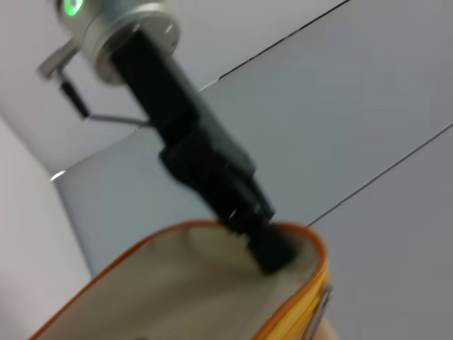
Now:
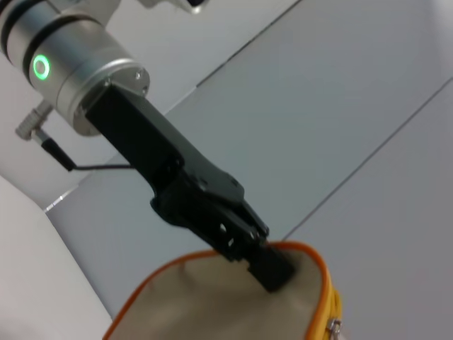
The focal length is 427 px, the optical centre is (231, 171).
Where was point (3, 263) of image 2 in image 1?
[1, 220]
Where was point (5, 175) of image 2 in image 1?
[17, 138]
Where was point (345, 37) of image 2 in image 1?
[376, 47]
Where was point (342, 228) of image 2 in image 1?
[348, 237]
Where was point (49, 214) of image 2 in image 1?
[55, 183]
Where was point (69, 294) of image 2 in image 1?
[62, 263]
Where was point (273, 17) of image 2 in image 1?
[306, 20]
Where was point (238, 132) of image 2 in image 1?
[254, 128]
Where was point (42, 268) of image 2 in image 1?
[39, 233]
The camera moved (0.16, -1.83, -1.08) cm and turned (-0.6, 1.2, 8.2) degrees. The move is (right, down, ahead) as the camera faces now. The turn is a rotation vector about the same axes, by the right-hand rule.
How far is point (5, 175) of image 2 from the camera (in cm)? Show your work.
Match in image 1: (17, 138)
Lens distortion: small
Corrected for the turn = (17, 138) rotated by (0.6, -1.2, -8.2) degrees = (3, 165)
Shift in y = 165 − 175 = -10 px
Pixels from centre = 165 − 171 = -6 px
Depth = (focal length × move down − pixels from centre × move ahead) / shift = (427 × (-1.83) − (-6) × (-1.08)) / (-10) = (-781.41 − 6.48) / (-10) = -787.89 / (-10) = 78.8 cm
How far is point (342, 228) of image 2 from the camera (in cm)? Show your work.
Match in image 1: (348, 237)
Lens distortion: small
Corrected for the turn = (348, 237) rotated by (0.6, -1.2, -8.2) degrees = (346, 215)
Shift in y = 215 − 228 = -13 px
Pixels from centre = 215 − 171 = 44 px
Depth = (focal length × move down − pixels from centre × move ahead) / shift = (427 × (-1.83) − 44 × (-1.08)) / (-13) = (-781.41 − (-47.52)) / (-13) = -733.89 / (-13) = 56.5 cm
